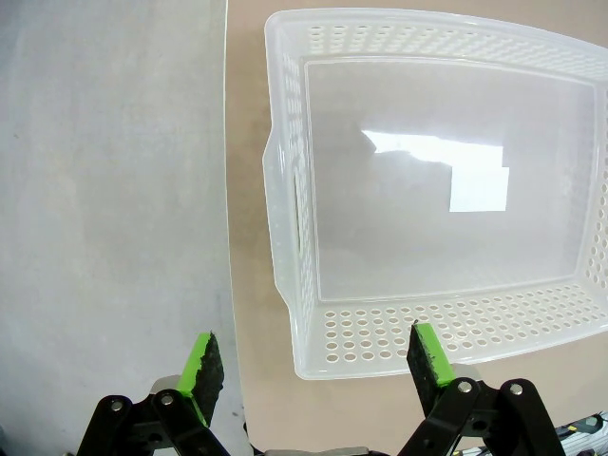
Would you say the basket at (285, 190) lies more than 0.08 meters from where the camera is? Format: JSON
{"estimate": true}
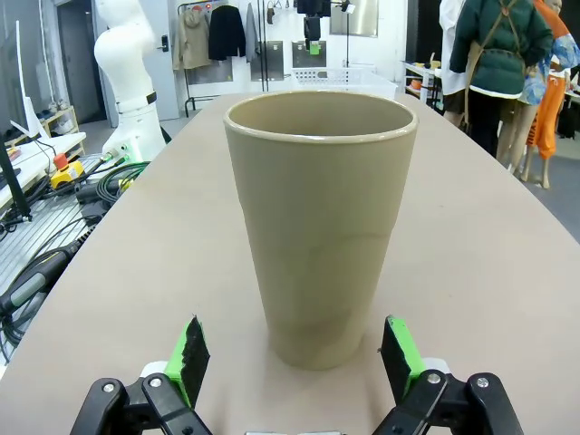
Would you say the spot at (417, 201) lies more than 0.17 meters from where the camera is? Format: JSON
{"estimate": true}
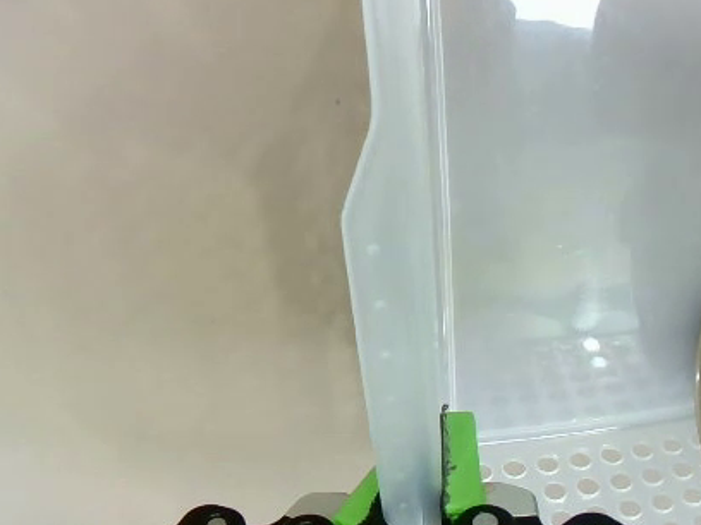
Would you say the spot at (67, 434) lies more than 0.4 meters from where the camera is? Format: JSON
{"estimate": false}
